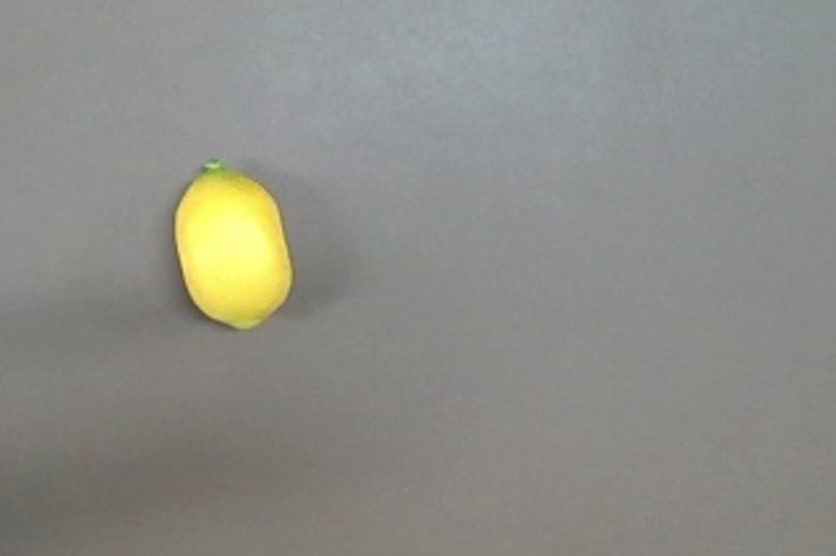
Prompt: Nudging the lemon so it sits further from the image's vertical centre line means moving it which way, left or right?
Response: left

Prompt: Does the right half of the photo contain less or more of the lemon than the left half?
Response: less

